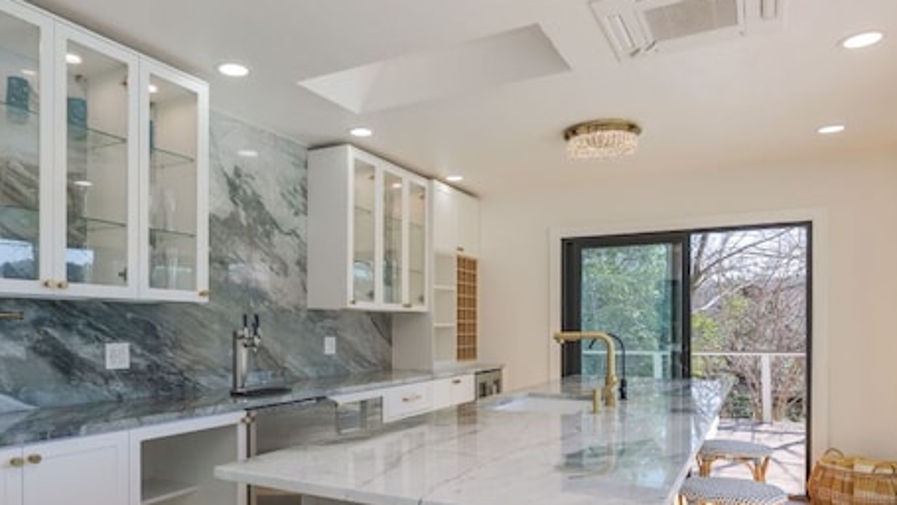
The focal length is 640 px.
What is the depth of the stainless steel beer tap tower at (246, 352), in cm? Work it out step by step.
Endpoints: (247, 312), (244, 391)
Actual size ≈ 38.4 cm
Size in the image = √((247 − 244)² + (391 − 312)²) = 79 px
Depth = focal length × actual size / size in the image = 640 × 38.4 / 79 = 311.1 cm
